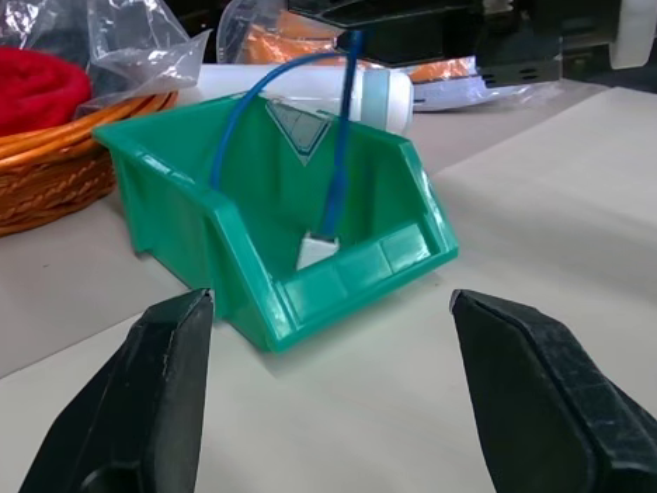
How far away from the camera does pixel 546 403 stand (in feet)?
0.230

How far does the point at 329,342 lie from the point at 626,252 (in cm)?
19.4

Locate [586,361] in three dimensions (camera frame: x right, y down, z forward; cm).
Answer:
(3.3, 1.5, 7.3)

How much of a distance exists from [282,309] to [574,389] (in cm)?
17.0

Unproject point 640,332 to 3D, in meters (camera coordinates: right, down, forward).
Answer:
(0.151, 0.042, 0.274)

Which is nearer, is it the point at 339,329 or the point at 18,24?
the point at 339,329

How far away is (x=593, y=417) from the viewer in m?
0.065

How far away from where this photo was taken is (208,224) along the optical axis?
235 millimetres

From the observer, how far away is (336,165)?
0.305 meters

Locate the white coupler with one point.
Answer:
[319,246]

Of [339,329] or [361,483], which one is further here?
[339,329]

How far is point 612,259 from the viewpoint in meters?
0.330

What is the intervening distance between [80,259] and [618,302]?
30.0 centimetres

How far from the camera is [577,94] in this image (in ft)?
2.008

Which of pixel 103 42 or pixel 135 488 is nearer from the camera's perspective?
pixel 135 488

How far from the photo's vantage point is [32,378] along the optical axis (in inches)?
9.21

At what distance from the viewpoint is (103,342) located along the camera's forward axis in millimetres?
255

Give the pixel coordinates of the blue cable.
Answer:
[334, 201]

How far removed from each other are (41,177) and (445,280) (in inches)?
9.33
